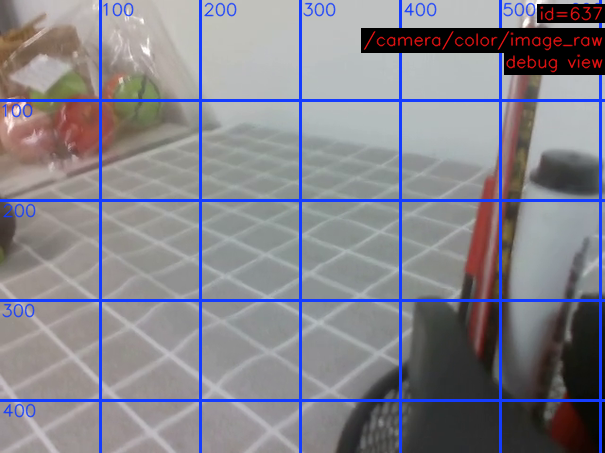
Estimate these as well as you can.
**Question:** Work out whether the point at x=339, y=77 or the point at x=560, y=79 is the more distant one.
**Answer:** The point at x=339, y=77

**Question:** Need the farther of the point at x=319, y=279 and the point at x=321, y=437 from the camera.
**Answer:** The point at x=319, y=279

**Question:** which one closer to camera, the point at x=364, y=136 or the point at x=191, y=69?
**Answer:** The point at x=364, y=136

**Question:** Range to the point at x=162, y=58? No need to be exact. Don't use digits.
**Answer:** Sixty-seven centimetres

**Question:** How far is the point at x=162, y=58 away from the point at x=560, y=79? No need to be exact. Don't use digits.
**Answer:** Forty-five centimetres

